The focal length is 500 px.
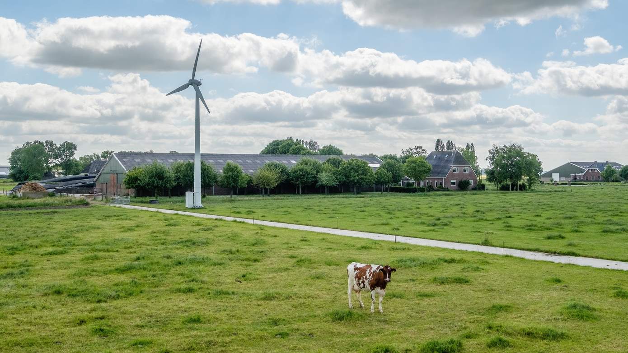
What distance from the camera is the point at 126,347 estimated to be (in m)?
11.9

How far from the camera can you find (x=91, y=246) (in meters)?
27.0

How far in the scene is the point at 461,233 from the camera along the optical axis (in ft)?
109

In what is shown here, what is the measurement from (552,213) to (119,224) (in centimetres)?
3824

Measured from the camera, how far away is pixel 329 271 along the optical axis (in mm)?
20141

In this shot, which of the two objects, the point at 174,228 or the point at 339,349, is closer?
the point at 339,349

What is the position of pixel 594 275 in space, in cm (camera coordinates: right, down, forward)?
(1073, 379, 1903)

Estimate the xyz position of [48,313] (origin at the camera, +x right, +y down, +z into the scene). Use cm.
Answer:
(-778, 400, 1459)

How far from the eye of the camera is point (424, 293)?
1659 centimetres

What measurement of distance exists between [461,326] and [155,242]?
2025 centimetres

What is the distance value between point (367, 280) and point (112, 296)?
8.44 metres

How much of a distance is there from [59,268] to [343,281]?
1213 cm

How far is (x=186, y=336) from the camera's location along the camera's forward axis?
12.6m

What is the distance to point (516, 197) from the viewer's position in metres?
75.3

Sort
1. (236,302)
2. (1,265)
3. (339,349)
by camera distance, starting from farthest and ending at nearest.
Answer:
(1,265) > (236,302) > (339,349)

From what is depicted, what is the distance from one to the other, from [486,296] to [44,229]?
30.5 meters

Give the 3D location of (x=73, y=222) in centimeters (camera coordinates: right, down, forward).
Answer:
(-1927, 371, 3991)

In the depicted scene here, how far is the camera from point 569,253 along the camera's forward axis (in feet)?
79.8

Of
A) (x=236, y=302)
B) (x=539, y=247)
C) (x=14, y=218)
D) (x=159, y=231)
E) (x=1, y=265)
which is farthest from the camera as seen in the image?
(x=14, y=218)

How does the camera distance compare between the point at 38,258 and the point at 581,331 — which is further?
the point at 38,258

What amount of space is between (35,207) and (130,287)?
45688 mm

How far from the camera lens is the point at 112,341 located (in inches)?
486

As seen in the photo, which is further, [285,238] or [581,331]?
[285,238]
